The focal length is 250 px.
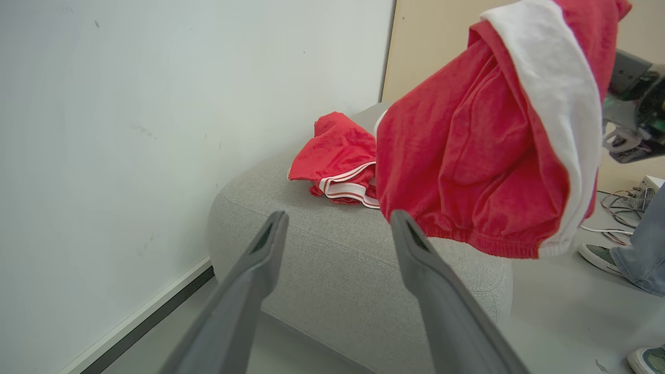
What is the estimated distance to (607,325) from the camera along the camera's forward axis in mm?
650

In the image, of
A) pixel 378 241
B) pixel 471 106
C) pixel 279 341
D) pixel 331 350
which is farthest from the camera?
pixel 279 341

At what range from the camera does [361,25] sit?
1.100 meters

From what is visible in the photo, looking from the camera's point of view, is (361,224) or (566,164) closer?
(566,164)

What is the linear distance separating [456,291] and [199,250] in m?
0.709

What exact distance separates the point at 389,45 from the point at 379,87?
23.0cm

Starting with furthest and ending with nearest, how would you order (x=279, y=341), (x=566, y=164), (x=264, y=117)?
(x=264, y=117), (x=279, y=341), (x=566, y=164)

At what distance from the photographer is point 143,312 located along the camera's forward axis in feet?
1.757

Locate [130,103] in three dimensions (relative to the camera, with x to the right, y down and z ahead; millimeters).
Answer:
(-344, -161, 417)

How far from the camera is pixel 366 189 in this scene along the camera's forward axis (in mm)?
417

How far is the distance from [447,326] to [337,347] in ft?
1.528

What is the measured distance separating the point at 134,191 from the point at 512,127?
57.6cm

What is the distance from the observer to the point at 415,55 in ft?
4.149

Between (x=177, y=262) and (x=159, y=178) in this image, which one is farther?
(x=177, y=262)

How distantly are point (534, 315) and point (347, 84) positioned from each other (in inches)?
42.44

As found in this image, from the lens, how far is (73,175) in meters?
0.373

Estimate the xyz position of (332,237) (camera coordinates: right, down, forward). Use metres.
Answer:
(-0.001, 0.063, 0.403)

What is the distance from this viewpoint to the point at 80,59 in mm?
341

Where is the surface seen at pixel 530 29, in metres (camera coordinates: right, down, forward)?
(0.120, -0.102, 0.147)

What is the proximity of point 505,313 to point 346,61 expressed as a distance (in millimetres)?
1046

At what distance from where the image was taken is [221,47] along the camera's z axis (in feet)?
1.770

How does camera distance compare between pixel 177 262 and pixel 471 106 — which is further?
pixel 177 262

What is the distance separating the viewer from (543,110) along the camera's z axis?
14.2 cm
